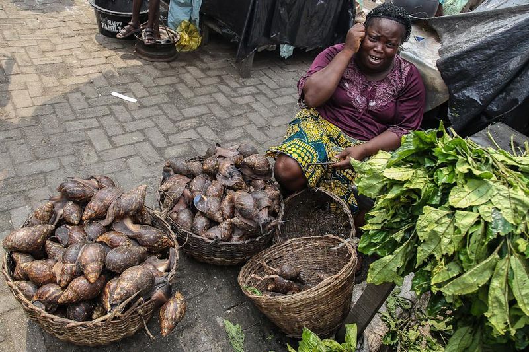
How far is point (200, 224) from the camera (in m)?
2.611
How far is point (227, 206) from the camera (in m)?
2.676
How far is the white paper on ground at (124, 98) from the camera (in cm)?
442.6
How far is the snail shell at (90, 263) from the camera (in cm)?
198.7
